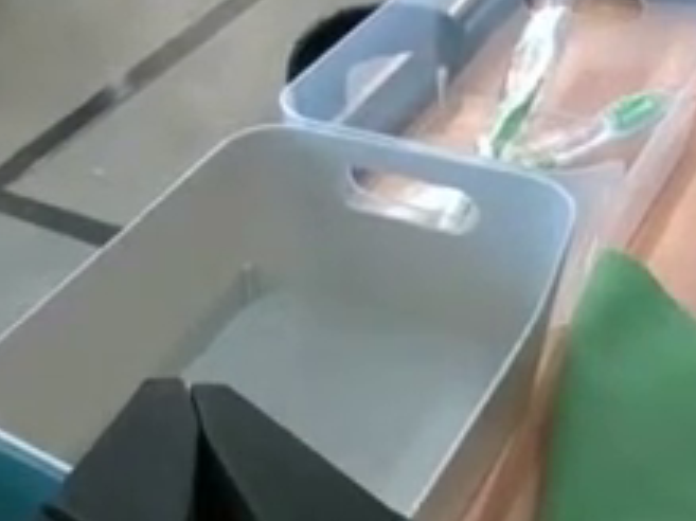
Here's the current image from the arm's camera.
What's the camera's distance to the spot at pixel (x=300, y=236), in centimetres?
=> That's 44.7 centimetres.
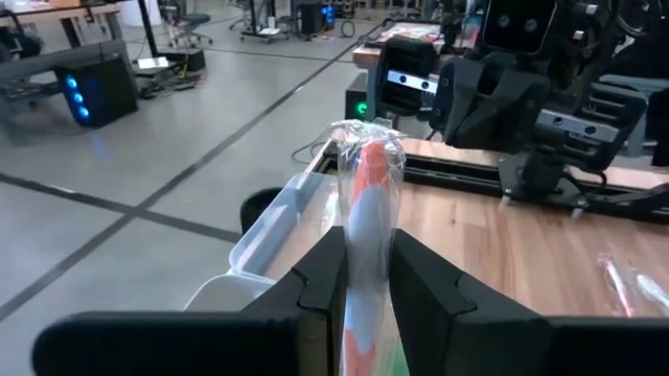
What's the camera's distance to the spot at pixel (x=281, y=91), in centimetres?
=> That's 380.3 centimetres.
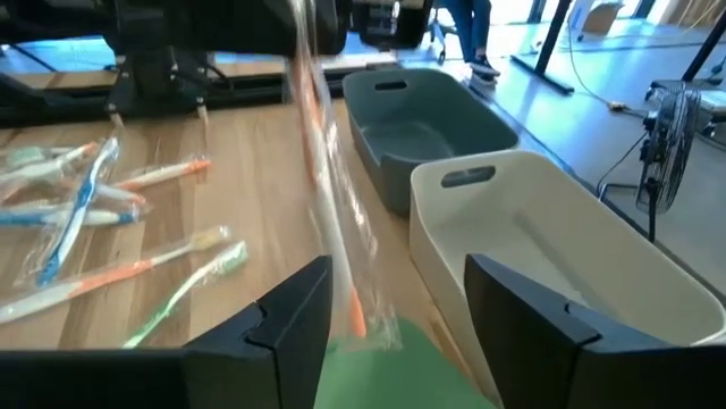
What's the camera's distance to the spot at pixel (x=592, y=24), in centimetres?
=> That's 371.3 centimetres.
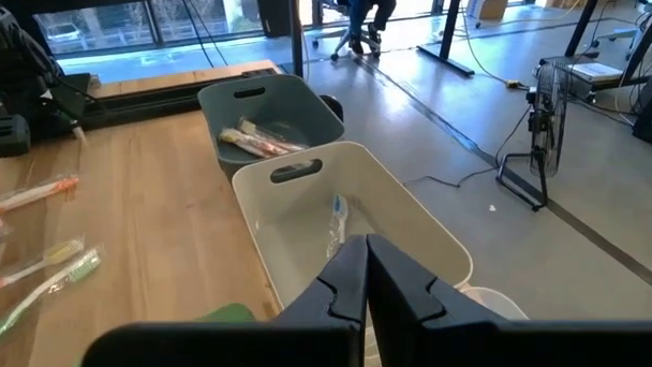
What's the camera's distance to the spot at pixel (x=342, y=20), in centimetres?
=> That's 341.3 centimetres.
